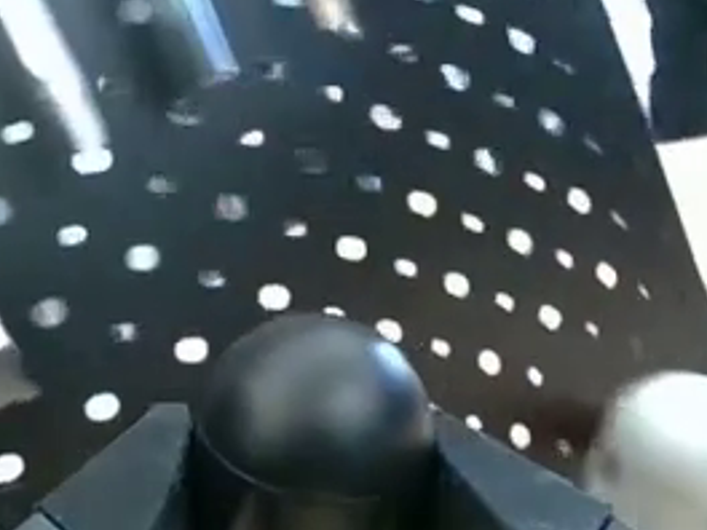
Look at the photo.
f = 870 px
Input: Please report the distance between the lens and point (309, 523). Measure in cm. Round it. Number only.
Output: 9
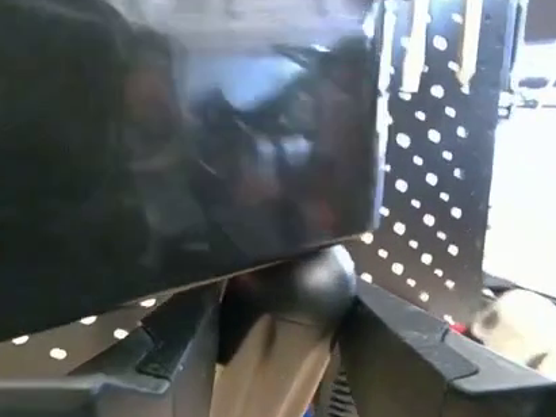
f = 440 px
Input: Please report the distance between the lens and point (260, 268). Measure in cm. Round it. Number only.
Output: 9
